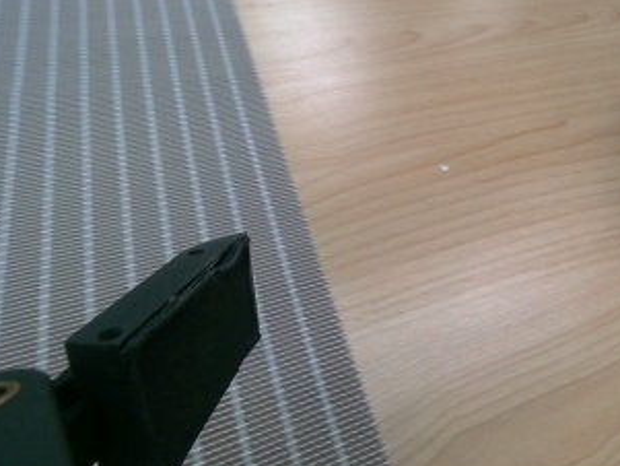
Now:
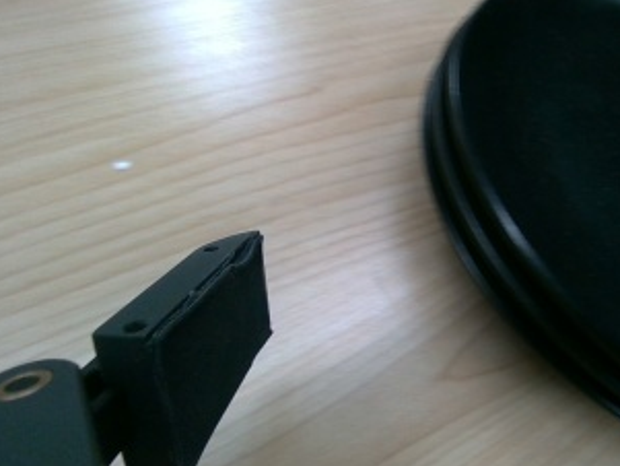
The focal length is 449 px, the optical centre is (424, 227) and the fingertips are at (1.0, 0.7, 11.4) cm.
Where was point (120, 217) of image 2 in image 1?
[451, 205]
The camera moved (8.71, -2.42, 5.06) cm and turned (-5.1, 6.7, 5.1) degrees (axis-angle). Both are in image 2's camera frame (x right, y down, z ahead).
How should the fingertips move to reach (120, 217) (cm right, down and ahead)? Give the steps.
Same point in image 1: (451, 205)
Lens distortion: small
Without the rotation = (451, 205) rotated by (5.1, -6.7, -5.1) degrees = (395, 165)
Shift in x = 395 - 120 = 275 px
Pixels from centre = 395 - 424 = -29 px
Depth = (focal length * move right - pixels from centre * move ahead) / shift = (449 * 8.71 - (-29) * 5.06) / 275 = (3910.79 - (-146.74)) / 275 = 4057.53 / 275 = 14.8 cm
Right of the camera = (x - centre x) * depth / focal length = (120 - 424) * 14.8 / 449 = -10.0 cm
Down from the camera = (y - centre y) * depth / focal length = (217 - 227) * 14.8 / 449 = -0.3 cm
Offset = (right, down, depth) - fingertips = (-10.0, -0.3, 14.8) - (1.0, 0.7, 11.4) = (-11.0, -1.0, 3.4) cm
Is that point where the fingertips would close? no
